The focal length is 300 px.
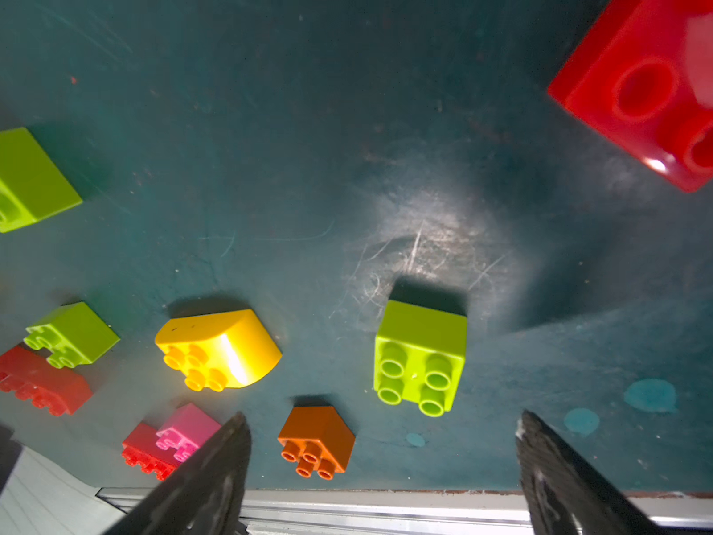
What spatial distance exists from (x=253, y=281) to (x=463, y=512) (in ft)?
0.643

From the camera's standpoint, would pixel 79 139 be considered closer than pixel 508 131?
No

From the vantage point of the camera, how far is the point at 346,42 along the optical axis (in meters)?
0.076

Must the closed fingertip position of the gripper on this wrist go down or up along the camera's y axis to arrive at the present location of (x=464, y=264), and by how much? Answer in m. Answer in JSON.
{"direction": "up", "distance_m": 0.050}

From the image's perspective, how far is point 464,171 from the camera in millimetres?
83

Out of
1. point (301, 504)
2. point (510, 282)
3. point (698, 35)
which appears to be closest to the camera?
point (698, 35)

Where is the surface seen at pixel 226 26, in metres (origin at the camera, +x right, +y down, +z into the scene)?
(-0.035, -0.062, 0.084)

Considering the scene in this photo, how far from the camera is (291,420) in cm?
17.9

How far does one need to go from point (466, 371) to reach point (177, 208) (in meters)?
0.136

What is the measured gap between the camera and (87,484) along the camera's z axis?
0.561m

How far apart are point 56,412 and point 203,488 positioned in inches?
11.77

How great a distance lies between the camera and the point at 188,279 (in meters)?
0.152

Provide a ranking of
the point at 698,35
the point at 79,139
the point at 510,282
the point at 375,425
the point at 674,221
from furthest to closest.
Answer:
the point at 375,425
the point at 79,139
the point at 510,282
the point at 674,221
the point at 698,35

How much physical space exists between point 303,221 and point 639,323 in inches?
4.54

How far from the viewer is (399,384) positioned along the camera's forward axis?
112 millimetres

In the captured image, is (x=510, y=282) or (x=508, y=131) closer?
(x=508, y=131)

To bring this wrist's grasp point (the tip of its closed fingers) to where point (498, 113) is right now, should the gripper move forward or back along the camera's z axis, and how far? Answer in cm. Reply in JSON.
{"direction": "back", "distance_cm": 2.3}

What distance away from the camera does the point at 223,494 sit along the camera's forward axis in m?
0.085

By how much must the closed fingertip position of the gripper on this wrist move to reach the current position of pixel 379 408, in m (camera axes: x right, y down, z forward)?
(0.006, 0.021, 0.066)

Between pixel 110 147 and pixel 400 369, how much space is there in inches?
5.33

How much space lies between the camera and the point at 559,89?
62 millimetres

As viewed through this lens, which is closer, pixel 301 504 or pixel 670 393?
pixel 670 393

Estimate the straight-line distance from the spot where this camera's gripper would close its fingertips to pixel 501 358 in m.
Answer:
0.057

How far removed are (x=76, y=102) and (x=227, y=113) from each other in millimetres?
64

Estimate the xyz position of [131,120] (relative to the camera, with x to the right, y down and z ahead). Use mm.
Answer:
(-80, -49, 111)

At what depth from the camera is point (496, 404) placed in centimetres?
13.1

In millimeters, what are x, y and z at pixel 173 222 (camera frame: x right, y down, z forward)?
(-77, -18, 133)
